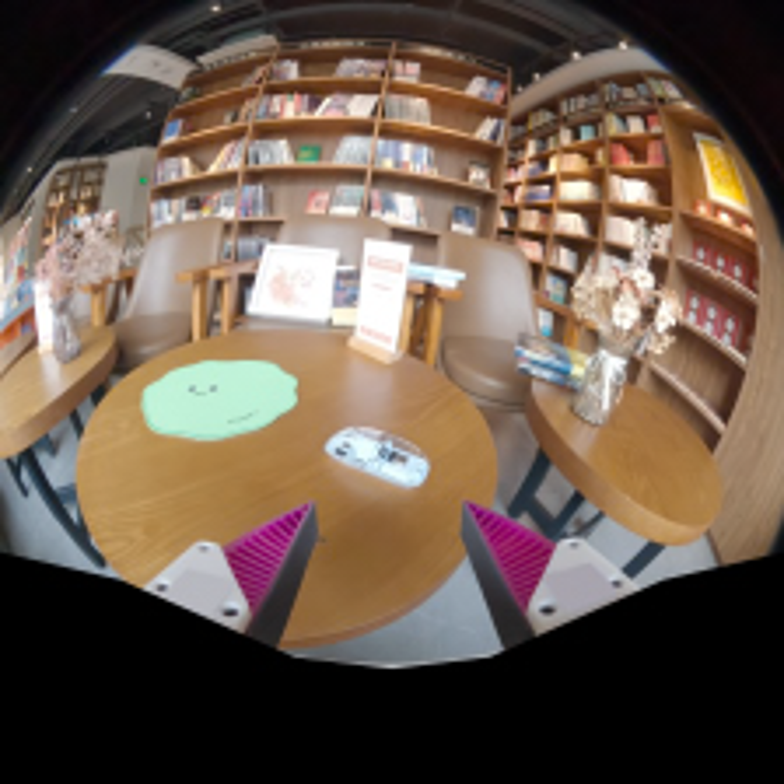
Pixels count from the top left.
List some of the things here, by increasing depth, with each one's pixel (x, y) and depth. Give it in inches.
- green placemat: [208, 400]; 14.9 in
- glass vase: [600, 393]; 17.9 in
- book stack: [540, 358]; 24.7 in
- brown leather chair: [155, 320]; 35.9 in
- white framed picture: [292, 281]; 40.7 in
- brown leather chair: [481, 330]; 47.1 in
- book stack: [260, 152]; 55.1 in
- book stack: [400, 155]; 60.3 in
- book stack: [253, 201]; 64.0 in
- book stack: [348, 201]; 66.7 in
- book stack: [400, 208]; 68.4 in
- book stack: [579, 187]; 74.7 in

